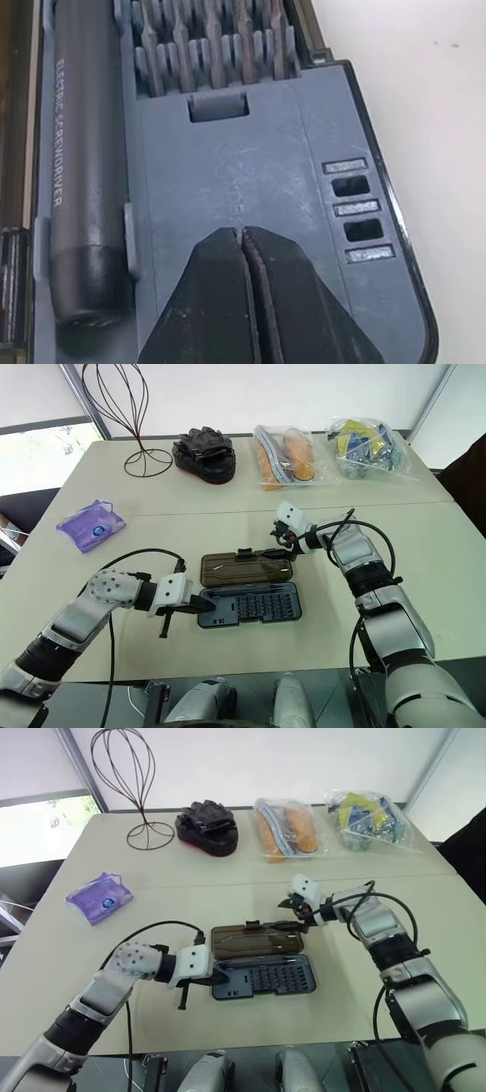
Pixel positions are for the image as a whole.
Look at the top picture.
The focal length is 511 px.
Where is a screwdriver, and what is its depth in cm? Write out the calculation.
Location: (80, 154)
Opposite edges: (56, 110), (122, 109)
Size in the image = sqrt((122 - 56)^2 + (110 - 109)^2) = 66 px
Real size: about 1.5 cm
Distance from the camera = focal length * real size / size in the image = 511 * 1.5 / 66 = 11.6 cm
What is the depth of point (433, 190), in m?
0.124
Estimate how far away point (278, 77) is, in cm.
12.7
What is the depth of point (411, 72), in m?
0.141
